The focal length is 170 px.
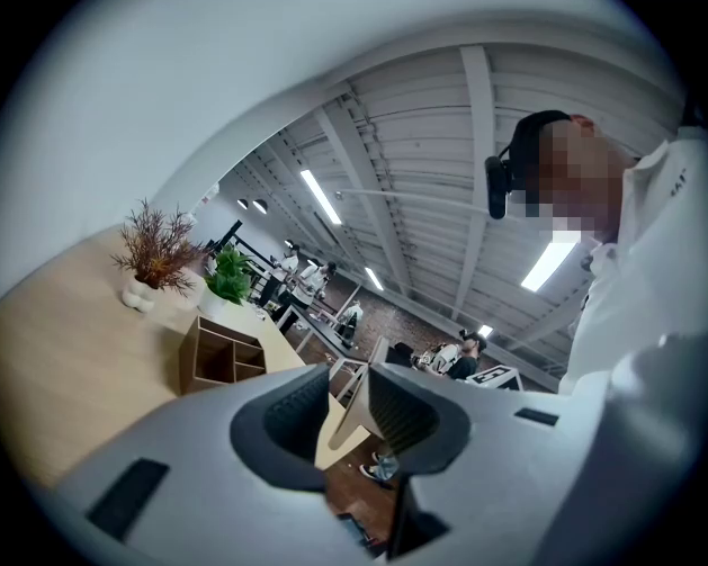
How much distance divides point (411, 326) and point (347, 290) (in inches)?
85.90

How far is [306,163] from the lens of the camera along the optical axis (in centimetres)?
304.7

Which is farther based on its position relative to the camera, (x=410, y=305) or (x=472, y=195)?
(x=410, y=305)

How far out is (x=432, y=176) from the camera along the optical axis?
1.769 m

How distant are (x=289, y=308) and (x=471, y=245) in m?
2.594

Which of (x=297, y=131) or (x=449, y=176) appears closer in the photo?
(x=449, y=176)

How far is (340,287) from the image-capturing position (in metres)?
5.302

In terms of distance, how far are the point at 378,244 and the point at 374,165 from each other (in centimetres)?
219.8

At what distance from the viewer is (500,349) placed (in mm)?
3552

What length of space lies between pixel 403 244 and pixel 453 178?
1956 millimetres

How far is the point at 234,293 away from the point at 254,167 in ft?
18.635

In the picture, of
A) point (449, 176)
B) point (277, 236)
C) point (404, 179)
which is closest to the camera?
point (449, 176)

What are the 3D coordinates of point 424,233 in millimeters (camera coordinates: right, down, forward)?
(1241, -868, 2791)

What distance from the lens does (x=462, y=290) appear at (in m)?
2.963

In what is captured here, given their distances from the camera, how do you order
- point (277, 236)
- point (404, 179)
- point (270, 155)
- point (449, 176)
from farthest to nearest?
1. point (277, 236)
2. point (270, 155)
3. point (404, 179)
4. point (449, 176)

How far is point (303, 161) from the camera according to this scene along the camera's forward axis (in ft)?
9.916

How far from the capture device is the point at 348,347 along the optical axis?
6.750ft

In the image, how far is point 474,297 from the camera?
333.5 centimetres

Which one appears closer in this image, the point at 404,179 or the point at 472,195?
the point at 472,195

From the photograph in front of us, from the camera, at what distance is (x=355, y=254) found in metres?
5.040

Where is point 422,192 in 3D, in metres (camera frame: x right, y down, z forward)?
(0.947, -1.243, 2.092)

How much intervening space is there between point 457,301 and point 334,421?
12.221 ft

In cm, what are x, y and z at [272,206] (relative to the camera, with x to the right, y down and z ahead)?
(-274.4, -259.9, 516.2)
